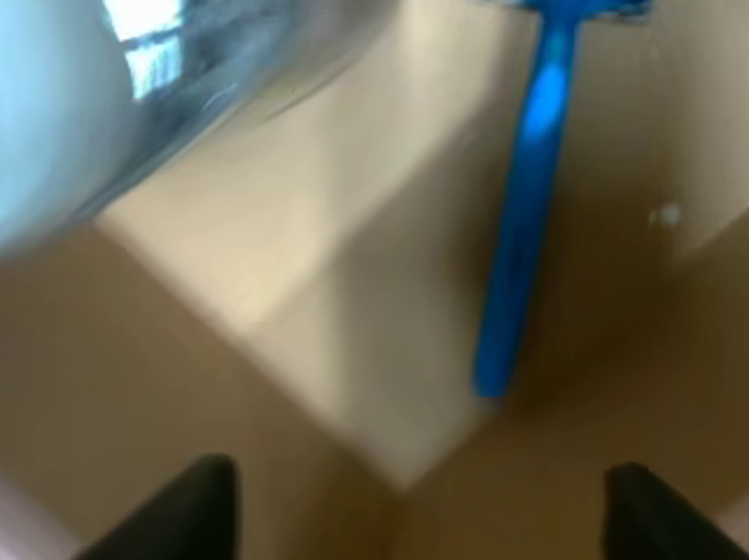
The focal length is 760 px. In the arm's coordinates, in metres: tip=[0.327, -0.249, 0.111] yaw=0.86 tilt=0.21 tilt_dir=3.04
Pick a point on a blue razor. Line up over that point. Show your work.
Blue razor: pixel (528, 171)
Where the gripper would land: (477, 229)
Error right in the picture ≈ 0.013 m
Error up in the picture ≈ 0.018 m
Picture right, in the arm's axes = (cos(yaw), sin(yaw)) = (cos(0.86), sin(0.86)) = (0.652, 0.758)
Picture up, in the arm's axes = (-sin(yaw), cos(yaw)) = (-0.758, 0.652)
Move = error right × picture right + error up × picture up = 0.013 × (0.652, 0.758) + 0.018 × (-0.758, 0.652) = (-0.005, 0.022) m
New position = tip + move = (0.327, -0.249) + (-0.005, 0.022) = (0.322, -0.227) m
Length of the move = √((-0.005)² + 0.022²) = 0.023 m
Lined up to begin with (within 0.02 m)? 0.023 ≥ 0.02, so no
